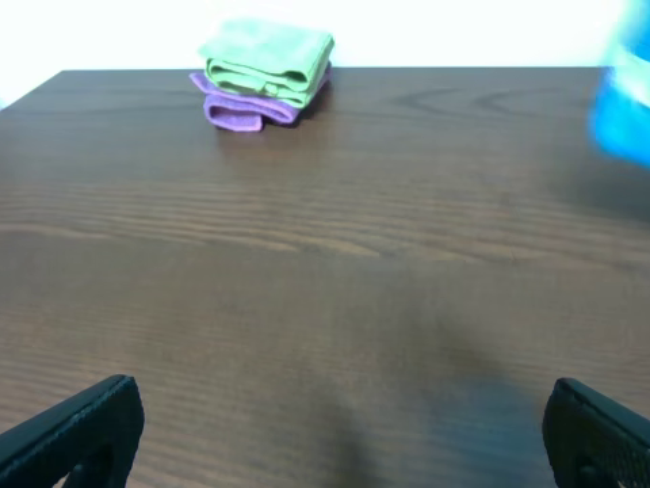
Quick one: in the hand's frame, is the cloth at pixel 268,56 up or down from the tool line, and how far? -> Up 1.9in
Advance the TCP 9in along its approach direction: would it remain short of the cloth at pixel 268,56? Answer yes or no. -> Yes
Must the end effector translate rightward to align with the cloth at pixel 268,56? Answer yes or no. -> No
